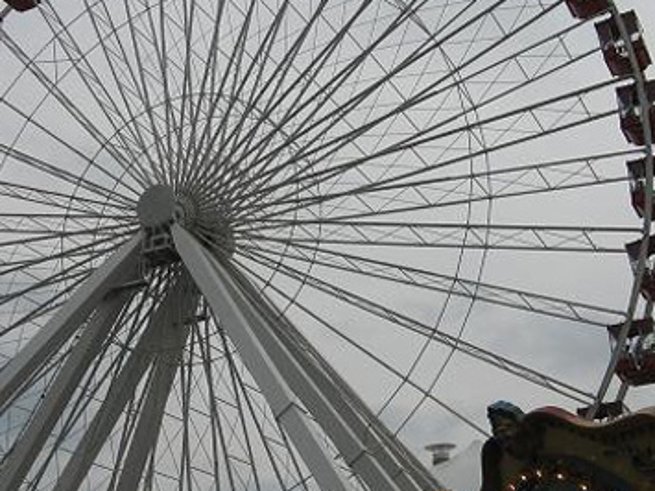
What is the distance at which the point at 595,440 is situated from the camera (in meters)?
11.0

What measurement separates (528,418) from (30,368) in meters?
12.7

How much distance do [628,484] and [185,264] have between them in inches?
479

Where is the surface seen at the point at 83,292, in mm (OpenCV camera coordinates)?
(-4260, 823, 22403)

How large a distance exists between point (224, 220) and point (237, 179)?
2.46ft

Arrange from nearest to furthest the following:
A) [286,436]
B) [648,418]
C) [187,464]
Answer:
[648,418] → [286,436] → [187,464]

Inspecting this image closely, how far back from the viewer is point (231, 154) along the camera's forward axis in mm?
22586

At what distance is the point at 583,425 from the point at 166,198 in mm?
12787

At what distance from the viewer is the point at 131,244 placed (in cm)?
2261

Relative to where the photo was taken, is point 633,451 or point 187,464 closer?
point 633,451

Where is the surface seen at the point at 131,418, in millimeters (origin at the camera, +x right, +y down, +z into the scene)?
(-3486, 3074, 22868)

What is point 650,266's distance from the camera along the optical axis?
2195 centimetres

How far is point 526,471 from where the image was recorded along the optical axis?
1212 cm

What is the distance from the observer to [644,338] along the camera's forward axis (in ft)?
71.8

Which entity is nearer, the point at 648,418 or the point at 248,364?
the point at 648,418

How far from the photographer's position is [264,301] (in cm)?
2149

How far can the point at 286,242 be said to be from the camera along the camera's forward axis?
21864 mm

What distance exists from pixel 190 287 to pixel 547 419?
12373 millimetres

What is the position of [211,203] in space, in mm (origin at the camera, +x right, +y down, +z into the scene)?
(-2063, -736, 22770)

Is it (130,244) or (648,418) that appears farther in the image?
(130,244)

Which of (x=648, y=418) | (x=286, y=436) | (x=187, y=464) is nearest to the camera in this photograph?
(x=648, y=418)

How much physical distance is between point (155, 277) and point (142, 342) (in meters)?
1.19

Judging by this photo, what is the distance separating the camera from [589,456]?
36.6ft
